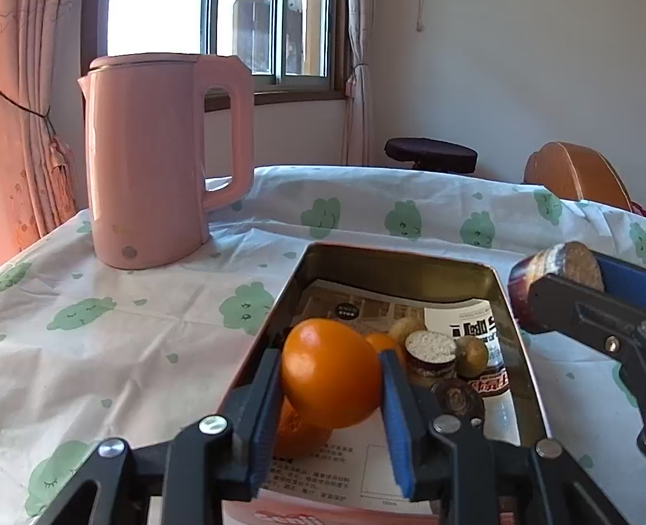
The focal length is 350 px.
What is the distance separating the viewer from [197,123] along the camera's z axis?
31.2cm

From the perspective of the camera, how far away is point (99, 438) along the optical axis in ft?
0.493

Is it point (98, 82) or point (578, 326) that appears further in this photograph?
point (98, 82)

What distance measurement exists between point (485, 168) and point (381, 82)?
0.994 meters

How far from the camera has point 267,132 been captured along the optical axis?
157.1cm

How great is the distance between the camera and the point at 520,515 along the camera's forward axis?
5.3cm

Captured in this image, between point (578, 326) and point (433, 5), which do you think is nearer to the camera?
point (578, 326)

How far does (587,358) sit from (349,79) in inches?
90.46

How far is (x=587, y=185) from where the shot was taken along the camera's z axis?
1.034 m

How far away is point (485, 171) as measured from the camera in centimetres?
226.6

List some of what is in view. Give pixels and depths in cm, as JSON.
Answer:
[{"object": "counter", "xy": [115, 332], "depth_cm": 22.4}, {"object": "tin", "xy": [399, 256], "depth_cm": 26.3}, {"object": "orange", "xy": [329, 378], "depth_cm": 9.9}]

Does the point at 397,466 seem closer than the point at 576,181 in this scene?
Yes

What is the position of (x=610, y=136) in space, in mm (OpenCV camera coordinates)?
(2038, -924, 1690)

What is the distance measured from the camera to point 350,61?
2051 mm

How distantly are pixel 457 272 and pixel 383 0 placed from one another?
263.3cm

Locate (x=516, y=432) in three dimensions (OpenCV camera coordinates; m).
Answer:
(0.110, 0.096, 0.157)

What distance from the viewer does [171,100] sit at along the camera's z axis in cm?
27.5

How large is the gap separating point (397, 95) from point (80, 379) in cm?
258.7
